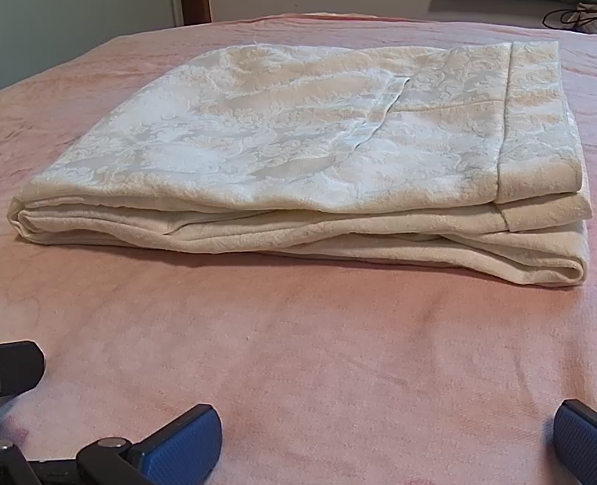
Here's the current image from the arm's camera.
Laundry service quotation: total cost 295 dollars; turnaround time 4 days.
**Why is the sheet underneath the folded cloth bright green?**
The sheet underneath the folded cloth is not green; it is pink.

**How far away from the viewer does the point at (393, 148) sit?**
Roughly 21.5 centimetres.

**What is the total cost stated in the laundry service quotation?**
295 dollars

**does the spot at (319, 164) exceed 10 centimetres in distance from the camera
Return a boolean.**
True

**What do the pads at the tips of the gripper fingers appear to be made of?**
Rubber or plastic

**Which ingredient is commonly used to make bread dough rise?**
Yeast

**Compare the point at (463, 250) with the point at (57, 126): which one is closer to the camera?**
The point at (463, 250), by the look of it.

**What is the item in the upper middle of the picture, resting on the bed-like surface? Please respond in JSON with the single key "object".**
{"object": "folded patterned cloth"}

